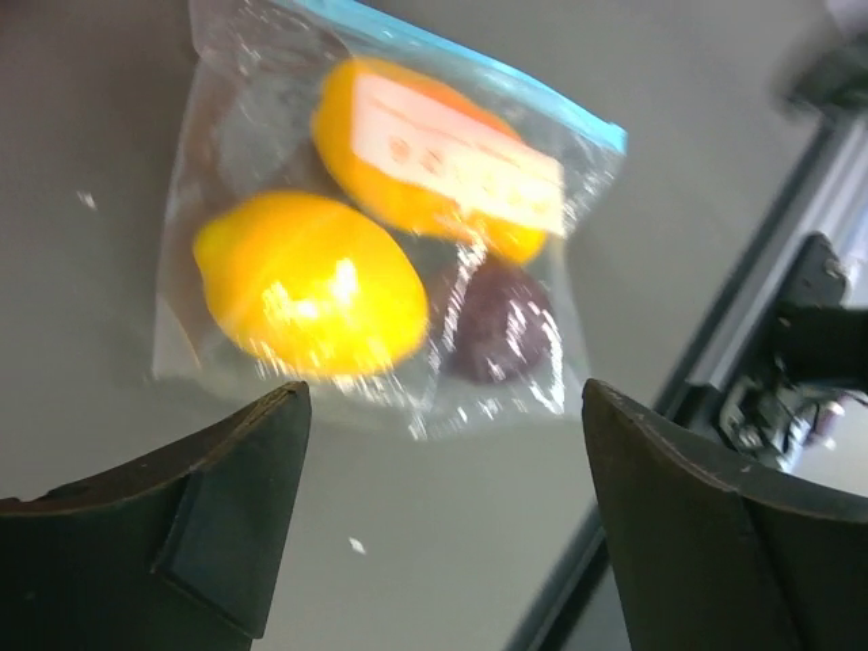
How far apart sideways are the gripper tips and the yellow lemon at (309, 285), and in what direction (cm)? left: 5 cm
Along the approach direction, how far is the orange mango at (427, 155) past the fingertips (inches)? approx. 4 in
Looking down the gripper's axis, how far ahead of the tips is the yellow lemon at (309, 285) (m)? approx. 0.04 m
